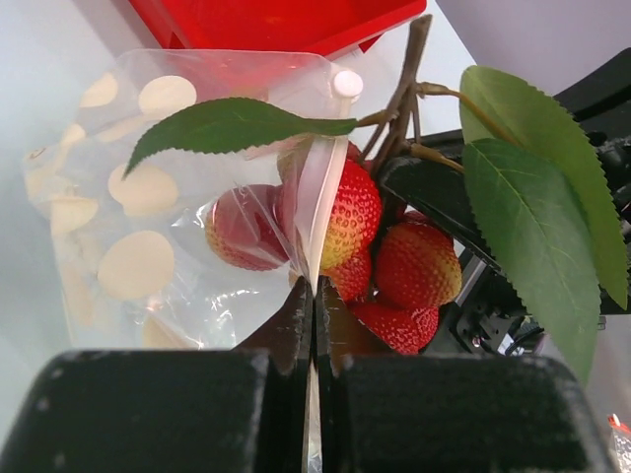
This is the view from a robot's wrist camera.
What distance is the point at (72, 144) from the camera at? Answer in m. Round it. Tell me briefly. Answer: The range from the camera to the point at (72, 144) is 0.29 m.
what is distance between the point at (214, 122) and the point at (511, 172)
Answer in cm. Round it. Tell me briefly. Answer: The Euclidean distance from the point at (214, 122) to the point at (511, 172) measures 11 cm.
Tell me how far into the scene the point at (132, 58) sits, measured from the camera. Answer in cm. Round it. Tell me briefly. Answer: The camera is separated from the point at (132, 58) by 33 cm.
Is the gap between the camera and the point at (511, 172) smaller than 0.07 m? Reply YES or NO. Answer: NO
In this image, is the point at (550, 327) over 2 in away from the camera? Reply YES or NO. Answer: YES
